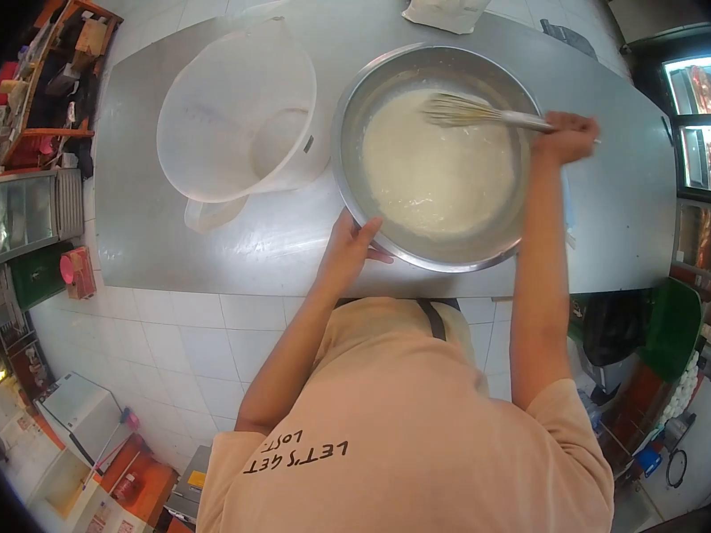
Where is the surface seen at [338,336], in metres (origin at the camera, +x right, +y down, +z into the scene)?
(-0.028, 0.116, 0.444)

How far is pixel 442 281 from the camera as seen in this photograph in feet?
2.08

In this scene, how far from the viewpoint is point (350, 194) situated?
382mm

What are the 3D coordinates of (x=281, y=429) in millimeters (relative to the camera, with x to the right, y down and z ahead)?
(-78, 167, 238)

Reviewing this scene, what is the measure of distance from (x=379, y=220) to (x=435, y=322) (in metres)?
0.20

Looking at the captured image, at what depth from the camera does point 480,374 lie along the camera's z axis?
345mm

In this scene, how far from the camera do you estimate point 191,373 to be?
1.59 m

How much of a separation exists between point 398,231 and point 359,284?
0.596 ft

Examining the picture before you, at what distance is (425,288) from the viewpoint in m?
0.62

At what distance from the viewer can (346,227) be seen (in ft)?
1.21

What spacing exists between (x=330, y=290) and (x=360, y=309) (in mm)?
166

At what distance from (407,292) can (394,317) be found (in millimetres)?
159

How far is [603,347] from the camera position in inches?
27.10

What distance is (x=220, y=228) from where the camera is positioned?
52.6cm

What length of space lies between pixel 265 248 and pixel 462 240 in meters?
0.38

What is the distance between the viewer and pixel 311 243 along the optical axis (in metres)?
0.53

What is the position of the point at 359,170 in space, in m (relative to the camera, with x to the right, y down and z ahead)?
(0.005, -0.170, 0.462)
